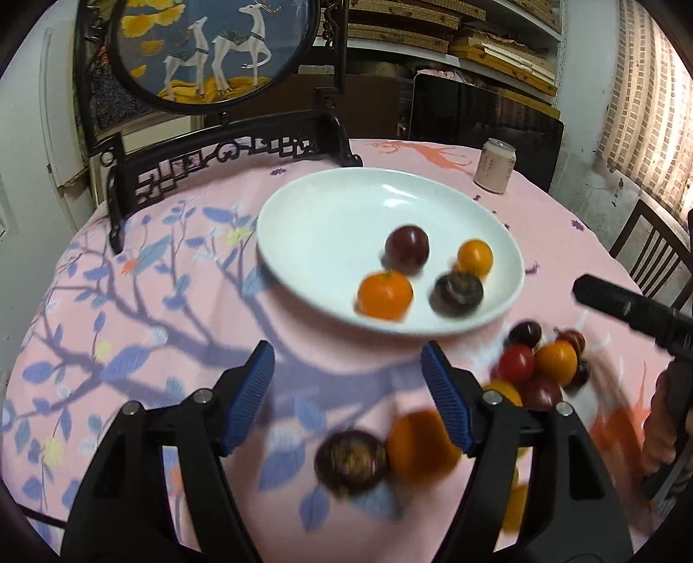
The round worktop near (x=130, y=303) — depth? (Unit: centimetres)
about 19 centimetres

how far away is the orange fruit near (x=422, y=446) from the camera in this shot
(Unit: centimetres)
about 10 centimetres

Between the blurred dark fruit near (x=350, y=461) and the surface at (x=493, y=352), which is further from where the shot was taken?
the surface at (x=493, y=352)

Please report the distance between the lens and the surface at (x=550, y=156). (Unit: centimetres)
about 114 centimetres

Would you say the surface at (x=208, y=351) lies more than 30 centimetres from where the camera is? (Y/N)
N

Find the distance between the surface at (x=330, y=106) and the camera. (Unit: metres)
about 0.38 metres

